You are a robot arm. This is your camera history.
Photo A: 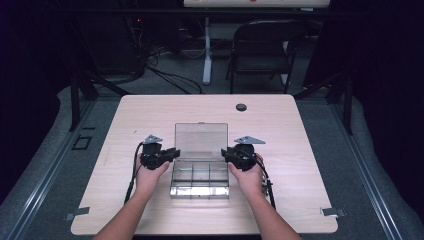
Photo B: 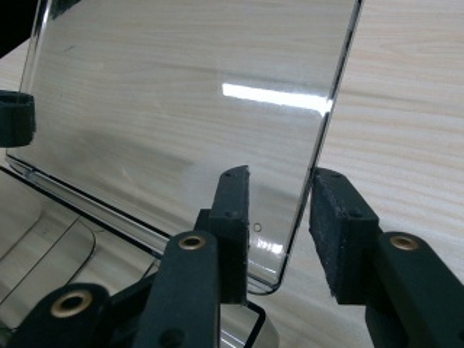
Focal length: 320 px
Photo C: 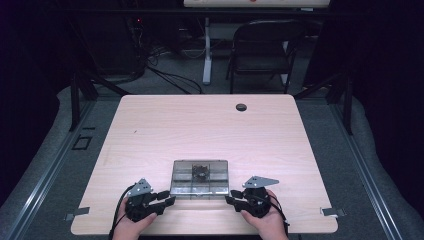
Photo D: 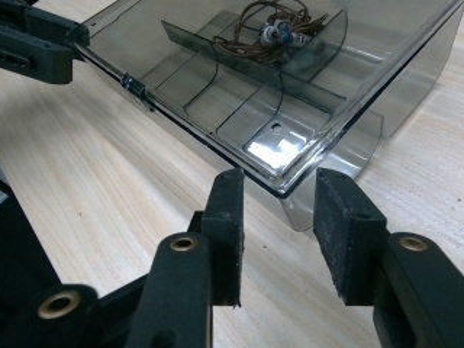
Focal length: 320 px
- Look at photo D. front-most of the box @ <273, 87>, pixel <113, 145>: the box @ <273, 87>
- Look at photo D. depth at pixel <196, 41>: 215 mm
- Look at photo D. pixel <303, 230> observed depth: 133 mm
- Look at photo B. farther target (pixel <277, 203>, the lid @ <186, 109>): the lid @ <186, 109>
